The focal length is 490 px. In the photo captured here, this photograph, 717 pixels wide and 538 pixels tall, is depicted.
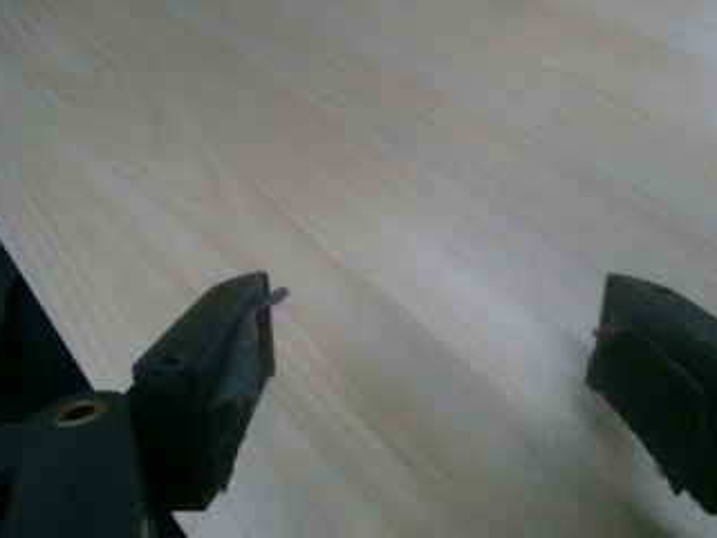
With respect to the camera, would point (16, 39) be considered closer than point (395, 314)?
No

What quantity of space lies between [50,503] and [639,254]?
129mm

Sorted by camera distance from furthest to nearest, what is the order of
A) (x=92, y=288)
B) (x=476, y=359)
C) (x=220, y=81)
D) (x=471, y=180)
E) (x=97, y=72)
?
1. (x=97, y=72)
2. (x=220, y=81)
3. (x=92, y=288)
4. (x=471, y=180)
5. (x=476, y=359)

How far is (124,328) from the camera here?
15.4 cm

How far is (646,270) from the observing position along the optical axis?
0.393ft

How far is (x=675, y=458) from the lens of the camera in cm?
6.8

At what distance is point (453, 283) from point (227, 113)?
11.0cm

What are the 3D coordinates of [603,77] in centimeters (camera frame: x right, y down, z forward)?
(7.7, -6.0, 14.7)

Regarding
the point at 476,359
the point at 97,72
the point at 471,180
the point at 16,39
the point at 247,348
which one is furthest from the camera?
the point at 16,39

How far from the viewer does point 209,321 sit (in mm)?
79

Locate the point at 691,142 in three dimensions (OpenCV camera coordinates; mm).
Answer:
(94, -36, 131)

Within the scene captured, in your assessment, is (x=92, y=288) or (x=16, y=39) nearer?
(x=92, y=288)

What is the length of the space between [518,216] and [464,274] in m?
0.023

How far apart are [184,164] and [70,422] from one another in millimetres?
129

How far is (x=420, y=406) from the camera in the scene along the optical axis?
0.121 meters

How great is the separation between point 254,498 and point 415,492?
4.1 cm

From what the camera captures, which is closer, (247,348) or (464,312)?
(247,348)

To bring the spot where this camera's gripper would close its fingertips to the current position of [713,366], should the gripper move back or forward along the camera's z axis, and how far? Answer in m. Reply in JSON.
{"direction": "back", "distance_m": 0.051}

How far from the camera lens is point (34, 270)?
0.175 meters

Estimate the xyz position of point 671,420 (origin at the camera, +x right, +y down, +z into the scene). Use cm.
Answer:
(4.6, 2.2, 6.8)

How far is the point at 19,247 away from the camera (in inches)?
7.14

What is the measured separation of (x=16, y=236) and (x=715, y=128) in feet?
0.764

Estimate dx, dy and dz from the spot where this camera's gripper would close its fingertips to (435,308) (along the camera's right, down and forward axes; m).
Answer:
(0.005, 0.004, 0.019)

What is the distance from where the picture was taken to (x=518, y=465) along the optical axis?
0.360ft

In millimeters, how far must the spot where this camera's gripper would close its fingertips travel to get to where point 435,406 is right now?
29

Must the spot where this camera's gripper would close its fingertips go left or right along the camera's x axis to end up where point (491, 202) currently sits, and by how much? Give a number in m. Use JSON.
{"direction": "right", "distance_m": 0.023}

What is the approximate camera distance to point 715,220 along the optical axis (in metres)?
0.120
